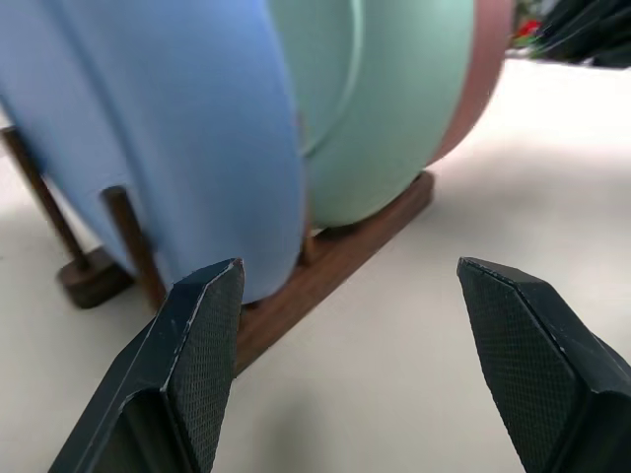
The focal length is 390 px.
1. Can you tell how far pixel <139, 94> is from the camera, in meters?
approx. 0.090 m
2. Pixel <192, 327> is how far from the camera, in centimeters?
approx. 6.7 cm
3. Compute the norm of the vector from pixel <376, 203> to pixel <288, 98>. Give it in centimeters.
approx. 11.6 cm
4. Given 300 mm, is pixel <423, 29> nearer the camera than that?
yes
